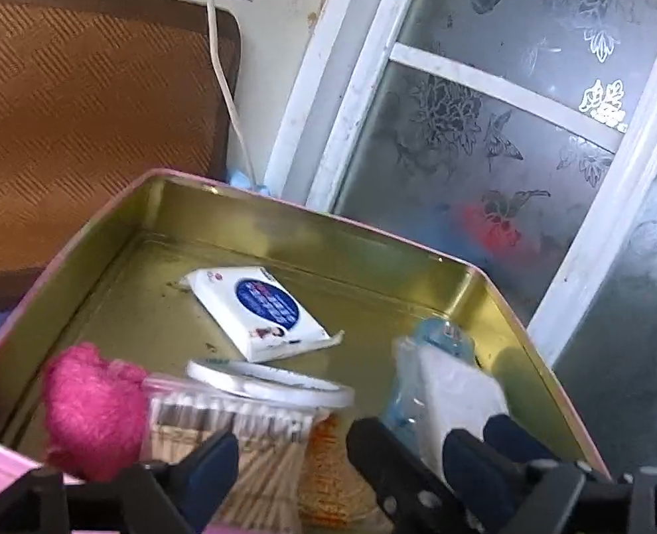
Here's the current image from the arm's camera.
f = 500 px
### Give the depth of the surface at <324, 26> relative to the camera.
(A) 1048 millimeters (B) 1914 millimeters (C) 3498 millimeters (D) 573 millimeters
(D) 573 millimeters

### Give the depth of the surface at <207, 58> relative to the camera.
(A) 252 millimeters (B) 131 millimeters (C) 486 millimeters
(C) 486 millimeters

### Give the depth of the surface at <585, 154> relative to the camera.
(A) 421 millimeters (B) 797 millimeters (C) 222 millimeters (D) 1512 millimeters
(A) 421 millimeters

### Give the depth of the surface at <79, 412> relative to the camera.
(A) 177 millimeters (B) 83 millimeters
(A) 177 millimeters

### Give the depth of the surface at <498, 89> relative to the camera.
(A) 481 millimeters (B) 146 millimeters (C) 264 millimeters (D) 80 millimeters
(A) 481 millimeters

